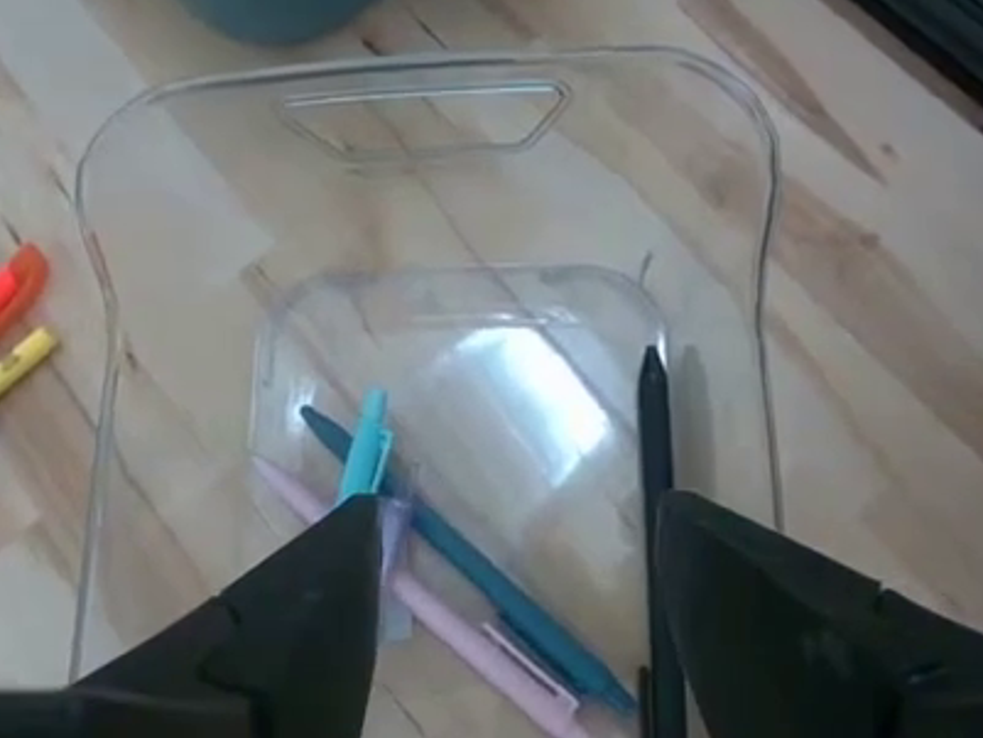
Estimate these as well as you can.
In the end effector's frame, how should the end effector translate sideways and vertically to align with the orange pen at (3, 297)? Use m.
0.182 meters to the left, 0.020 meters down

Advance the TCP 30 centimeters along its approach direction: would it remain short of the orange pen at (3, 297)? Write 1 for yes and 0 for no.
0

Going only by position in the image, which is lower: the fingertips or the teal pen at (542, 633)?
the teal pen at (542, 633)

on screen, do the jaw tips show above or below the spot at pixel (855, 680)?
above

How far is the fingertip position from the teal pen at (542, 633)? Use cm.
approximately 15.8 centimeters

